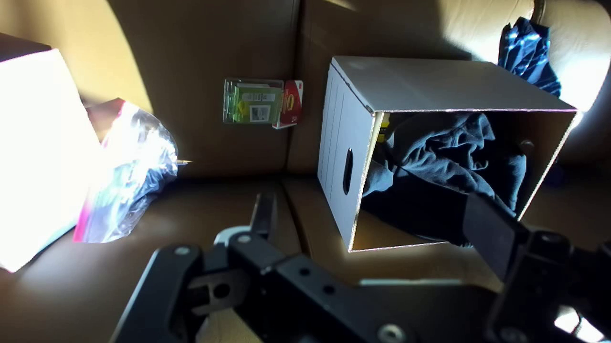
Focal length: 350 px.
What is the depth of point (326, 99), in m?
0.782
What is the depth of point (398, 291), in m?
0.096
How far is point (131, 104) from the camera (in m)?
0.674
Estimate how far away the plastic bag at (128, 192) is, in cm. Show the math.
Real size ≈ 24.7 cm
Edges: (114, 240), (152, 115)
Apparent size = sqrt((152 - 114)^2 + (240 - 115)^2) = 131 px
Depth = focal length * real size / apparent size = 350 * 24.7 / 131 = 66.0 cm
